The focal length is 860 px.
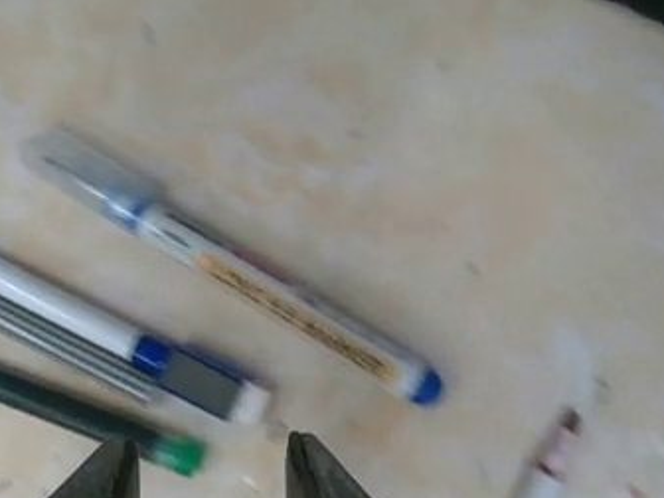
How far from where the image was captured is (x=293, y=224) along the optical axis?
0.779 feet

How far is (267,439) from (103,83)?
11.2cm

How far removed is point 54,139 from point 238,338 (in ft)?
0.257

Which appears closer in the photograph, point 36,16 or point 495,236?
point 495,236

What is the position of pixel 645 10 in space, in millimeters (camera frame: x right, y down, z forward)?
(76, -58, 227)

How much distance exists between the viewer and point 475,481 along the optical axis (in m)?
0.226

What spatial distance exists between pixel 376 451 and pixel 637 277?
3.16 inches

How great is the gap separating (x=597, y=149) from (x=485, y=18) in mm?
45

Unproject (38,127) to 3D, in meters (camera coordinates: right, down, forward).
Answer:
(-0.087, -0.036, 0.249)

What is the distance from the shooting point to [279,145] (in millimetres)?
240

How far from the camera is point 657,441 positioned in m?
0.222

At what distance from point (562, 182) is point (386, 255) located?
48mm

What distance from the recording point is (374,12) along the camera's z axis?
0.240m

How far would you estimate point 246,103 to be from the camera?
0.242 m

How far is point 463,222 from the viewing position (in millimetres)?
232

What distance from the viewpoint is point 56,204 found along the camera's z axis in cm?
24.6

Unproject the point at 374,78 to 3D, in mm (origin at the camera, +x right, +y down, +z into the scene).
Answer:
(11, -45, 239)

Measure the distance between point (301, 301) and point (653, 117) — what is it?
100 mm

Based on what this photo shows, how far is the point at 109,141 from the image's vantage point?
0.806 ft
